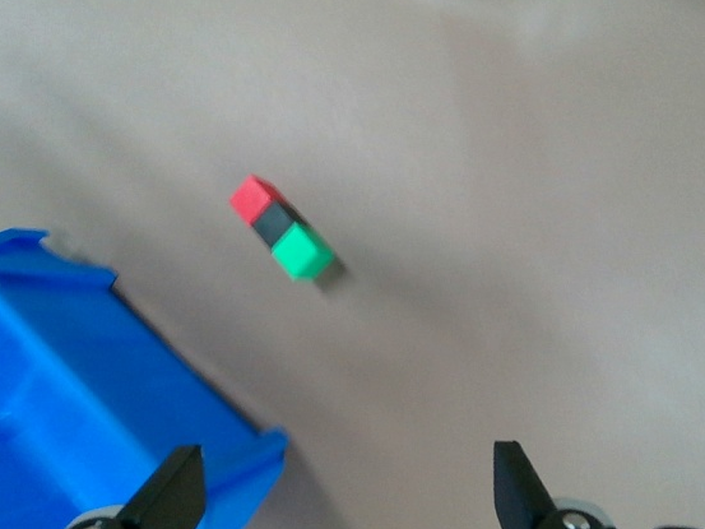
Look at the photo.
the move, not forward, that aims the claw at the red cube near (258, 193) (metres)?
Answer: left 0.099 meters; up 0.097 meters
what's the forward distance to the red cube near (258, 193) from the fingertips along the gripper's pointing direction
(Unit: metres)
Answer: approx. 0.302 meters
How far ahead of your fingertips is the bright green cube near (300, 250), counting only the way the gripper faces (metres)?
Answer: approx. 0.276 meters
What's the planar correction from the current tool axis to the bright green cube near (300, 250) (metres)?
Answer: left 0.058 meters; up 0.046 meters
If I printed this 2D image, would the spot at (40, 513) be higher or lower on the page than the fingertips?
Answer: lower
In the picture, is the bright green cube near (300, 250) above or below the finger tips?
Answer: above
